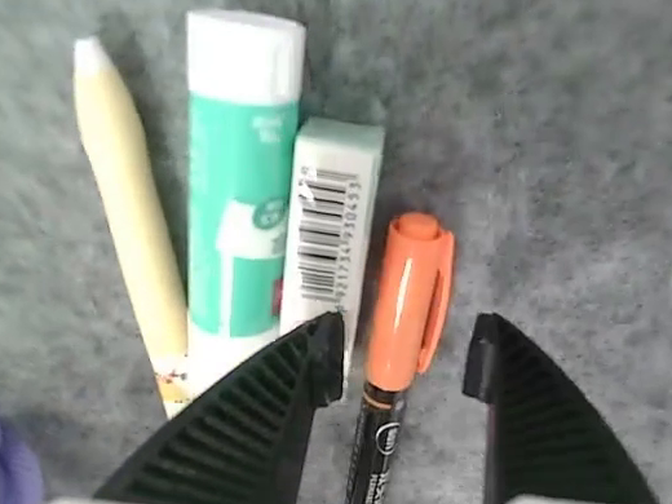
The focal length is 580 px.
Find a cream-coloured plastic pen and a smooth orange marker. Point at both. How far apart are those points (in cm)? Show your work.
Cream-coloured plastic pen: at (113, 135), depth ≈ 12.0 cm
Smooth orange marker: at (418, 270), depth ≈ 12.4 cm
Difference across the image ≈ 6.9 cm
Depth difference = 12.4 - 12.0 = 0.4 cm
Straight-line distance = √(difference across the image² + depth difference²) = √(6.9² + 0.4²) = 6.9 cm
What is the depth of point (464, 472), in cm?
15.9
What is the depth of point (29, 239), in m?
0.134
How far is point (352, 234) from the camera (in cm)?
12.1
